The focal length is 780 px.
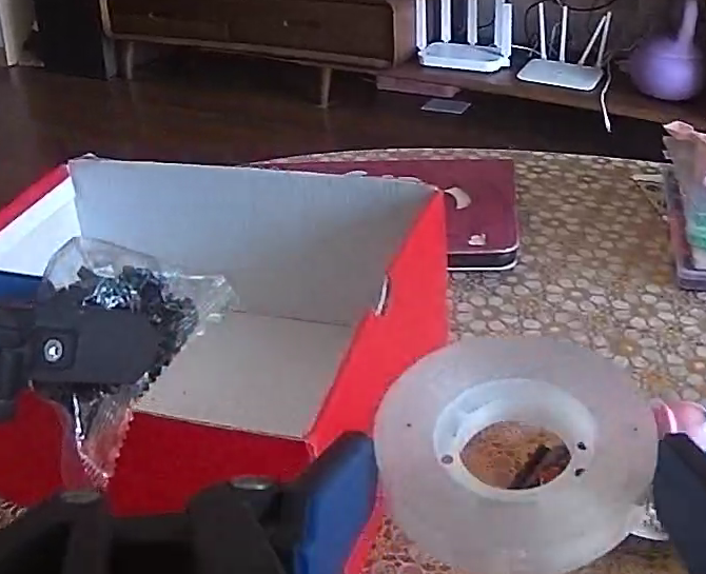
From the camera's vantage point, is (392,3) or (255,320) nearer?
(255,320)

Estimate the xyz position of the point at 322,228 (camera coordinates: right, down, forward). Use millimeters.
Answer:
(-19, -36, 493)

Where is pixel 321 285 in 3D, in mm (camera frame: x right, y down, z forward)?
(-20, -1, 515)

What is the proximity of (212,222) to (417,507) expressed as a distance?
416 mm

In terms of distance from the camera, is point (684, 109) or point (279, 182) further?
point (684, 109)

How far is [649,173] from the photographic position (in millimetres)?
698

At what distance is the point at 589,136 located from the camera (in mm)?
1905

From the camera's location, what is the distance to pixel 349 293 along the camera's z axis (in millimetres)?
511

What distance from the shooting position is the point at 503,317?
1.726ft

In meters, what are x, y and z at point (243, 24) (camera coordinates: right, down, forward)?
(-0.341, -0.759, 2.231)

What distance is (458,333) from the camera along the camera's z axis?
518mm

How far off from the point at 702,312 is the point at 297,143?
1.642 m

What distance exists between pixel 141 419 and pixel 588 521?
23.1cm

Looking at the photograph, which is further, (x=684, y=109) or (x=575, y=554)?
(x=684, y=109)

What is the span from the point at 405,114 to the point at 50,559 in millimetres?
2124

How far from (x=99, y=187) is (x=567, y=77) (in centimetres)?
155.2

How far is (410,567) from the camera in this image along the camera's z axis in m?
0.364

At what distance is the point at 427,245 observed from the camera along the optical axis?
43.7 centimetres

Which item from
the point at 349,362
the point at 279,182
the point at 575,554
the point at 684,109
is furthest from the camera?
the point at 684,109

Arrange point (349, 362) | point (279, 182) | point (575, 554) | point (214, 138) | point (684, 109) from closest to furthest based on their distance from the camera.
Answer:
1. point (575, 554)
2. point (349, 362)
3. point (279, 182)
4. point (684, 109)
5. point (214, 138)

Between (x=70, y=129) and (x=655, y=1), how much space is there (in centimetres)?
174.7

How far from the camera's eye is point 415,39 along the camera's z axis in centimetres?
203.1

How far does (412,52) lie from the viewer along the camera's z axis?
6.693 ft
